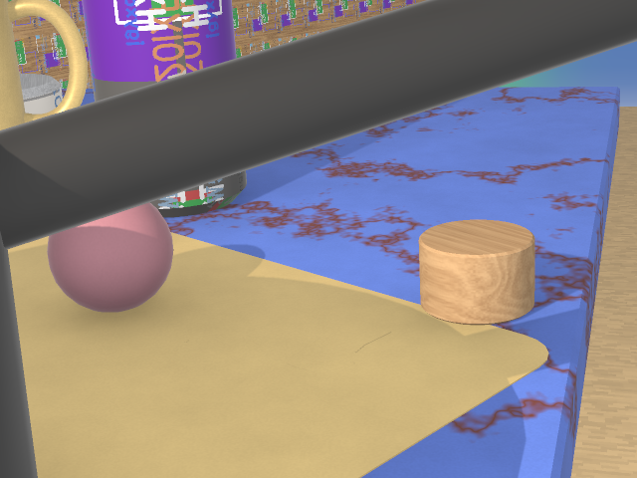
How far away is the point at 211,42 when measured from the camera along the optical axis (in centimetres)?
44.8

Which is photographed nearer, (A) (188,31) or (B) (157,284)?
(B) (157,284)

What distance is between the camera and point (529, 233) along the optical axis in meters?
0.342

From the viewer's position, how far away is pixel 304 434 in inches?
10.70

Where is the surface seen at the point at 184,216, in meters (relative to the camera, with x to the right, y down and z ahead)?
(-0.061, -0.010, 0.469)

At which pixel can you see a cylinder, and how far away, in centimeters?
(477, 271), 32.6 centimeters

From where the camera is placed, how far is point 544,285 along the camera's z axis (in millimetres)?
363

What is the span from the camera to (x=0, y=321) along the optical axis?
0.185 m

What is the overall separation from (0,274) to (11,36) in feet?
1.285

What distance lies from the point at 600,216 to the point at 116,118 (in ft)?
0.963

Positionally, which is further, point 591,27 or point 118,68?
point 118,68

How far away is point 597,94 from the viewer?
0.679 metres

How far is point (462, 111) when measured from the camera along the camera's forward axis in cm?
65.3

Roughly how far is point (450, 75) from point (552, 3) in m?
0.027

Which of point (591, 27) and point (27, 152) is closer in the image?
point (27, 152)

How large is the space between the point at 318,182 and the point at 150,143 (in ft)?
1.042

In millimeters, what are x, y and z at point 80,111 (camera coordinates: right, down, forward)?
(-45, -24, 197)

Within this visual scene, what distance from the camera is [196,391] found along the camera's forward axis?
0.982ft
